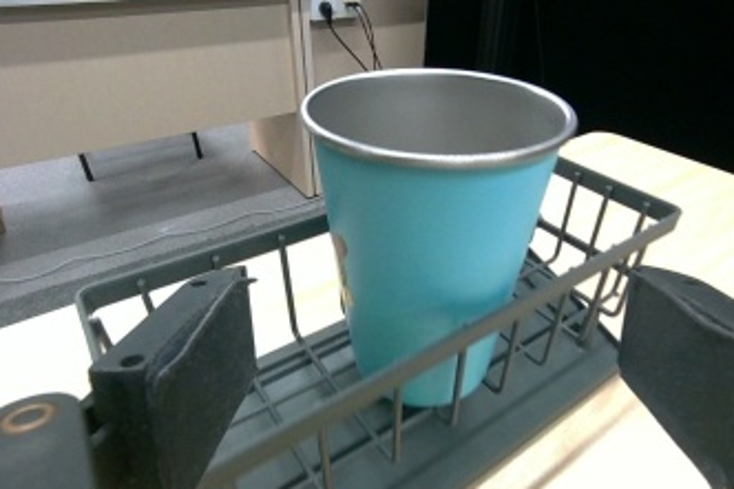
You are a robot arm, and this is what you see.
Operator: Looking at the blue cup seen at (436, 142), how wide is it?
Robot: 7.1 cm.
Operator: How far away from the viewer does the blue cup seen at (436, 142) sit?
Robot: 20.5 cm.
